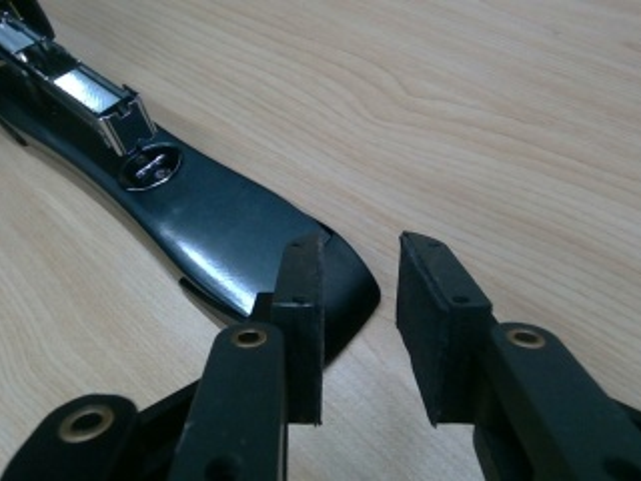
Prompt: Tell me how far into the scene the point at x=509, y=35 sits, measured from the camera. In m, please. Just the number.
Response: 0.250

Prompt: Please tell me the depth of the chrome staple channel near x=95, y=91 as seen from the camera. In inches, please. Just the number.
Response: 6.7

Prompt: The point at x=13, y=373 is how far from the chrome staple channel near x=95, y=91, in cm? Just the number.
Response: 10.8

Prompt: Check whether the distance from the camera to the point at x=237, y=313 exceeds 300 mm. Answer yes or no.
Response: no

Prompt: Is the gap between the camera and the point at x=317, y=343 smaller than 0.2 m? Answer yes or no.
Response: yes

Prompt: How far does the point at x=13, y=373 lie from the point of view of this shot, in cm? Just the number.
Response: 15.3

